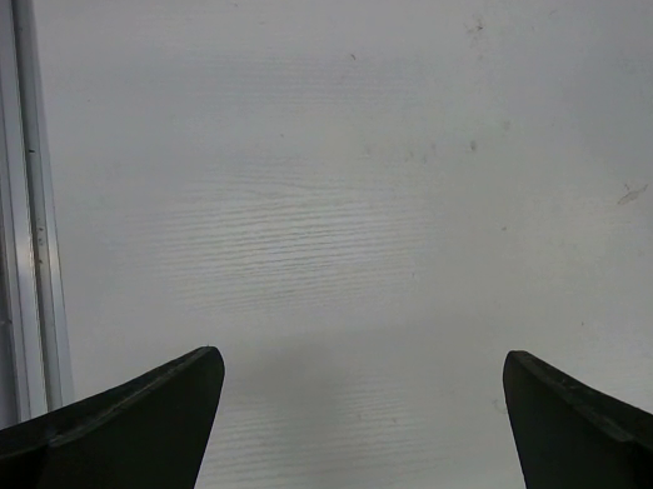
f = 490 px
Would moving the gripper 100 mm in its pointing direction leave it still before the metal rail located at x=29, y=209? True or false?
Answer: true
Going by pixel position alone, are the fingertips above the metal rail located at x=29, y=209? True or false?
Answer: False.
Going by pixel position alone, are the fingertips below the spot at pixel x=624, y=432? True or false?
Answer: False.
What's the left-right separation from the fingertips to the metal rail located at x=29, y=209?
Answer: 22.1 cm left or so.
